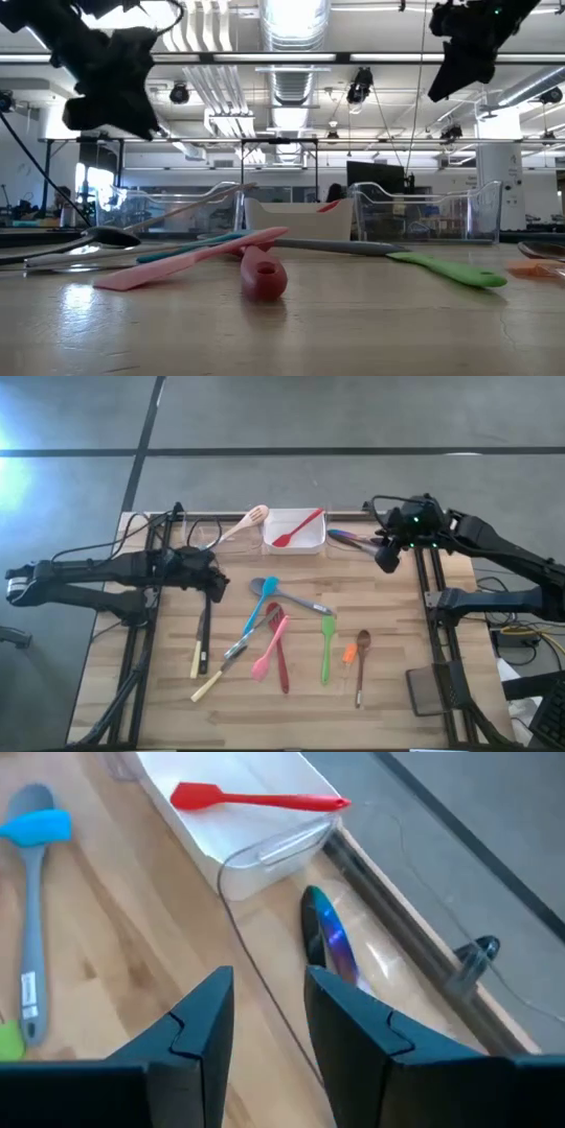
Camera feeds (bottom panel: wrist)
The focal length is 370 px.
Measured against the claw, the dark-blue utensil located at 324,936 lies right.
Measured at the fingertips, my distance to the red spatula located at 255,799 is 30.2 centimeters.
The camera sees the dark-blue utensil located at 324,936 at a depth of 36.8 centimeters.
